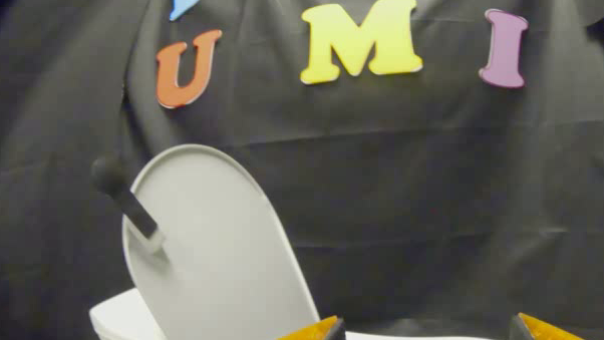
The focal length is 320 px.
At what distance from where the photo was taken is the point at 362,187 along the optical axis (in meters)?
1.040

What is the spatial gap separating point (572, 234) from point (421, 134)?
63.3cm

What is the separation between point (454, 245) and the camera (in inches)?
37.61

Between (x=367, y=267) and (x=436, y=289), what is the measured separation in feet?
0.867

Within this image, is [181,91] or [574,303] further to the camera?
[181,91]

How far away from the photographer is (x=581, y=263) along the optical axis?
700 millimetres

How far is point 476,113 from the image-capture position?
897 mm

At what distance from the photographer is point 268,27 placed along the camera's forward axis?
113.6cm

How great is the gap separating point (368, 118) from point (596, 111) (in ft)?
2.439

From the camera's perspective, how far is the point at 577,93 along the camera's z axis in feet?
2.355

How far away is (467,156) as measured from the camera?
3.013 ft

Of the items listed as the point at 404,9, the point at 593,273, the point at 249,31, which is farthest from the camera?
the point at 249,31

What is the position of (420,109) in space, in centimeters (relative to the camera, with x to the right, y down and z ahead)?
(36.3, -22.4, 95.8)

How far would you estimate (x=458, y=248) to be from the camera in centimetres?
95.1

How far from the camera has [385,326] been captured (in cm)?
107.5

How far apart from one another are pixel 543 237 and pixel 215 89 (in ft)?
4.430

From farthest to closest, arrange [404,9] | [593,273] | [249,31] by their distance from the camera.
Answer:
[249,31], [404,9], [593,273]

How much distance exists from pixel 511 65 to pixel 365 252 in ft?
2.875

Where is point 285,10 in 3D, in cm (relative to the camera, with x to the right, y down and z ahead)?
(-13.1, -68.9, 111.3)

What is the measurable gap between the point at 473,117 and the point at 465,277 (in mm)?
631

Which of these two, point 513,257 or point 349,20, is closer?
point 513,257

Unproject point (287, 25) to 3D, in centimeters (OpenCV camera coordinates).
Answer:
(-10.8, -60.8, 110.9)
